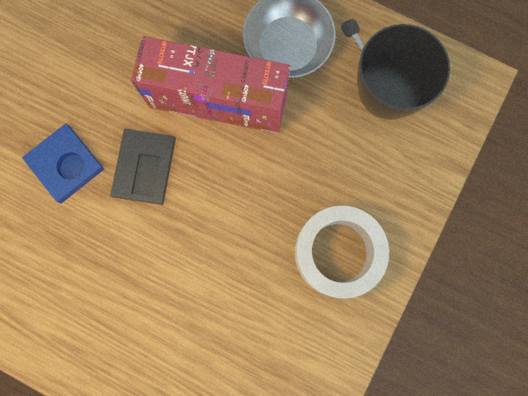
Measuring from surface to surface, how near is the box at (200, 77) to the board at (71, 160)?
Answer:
99 mm.
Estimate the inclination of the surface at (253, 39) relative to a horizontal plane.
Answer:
47°.
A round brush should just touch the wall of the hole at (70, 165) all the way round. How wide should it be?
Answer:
37 mm.
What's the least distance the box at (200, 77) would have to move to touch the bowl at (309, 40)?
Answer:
7 mm.
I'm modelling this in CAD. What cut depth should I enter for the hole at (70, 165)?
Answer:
13 mm.
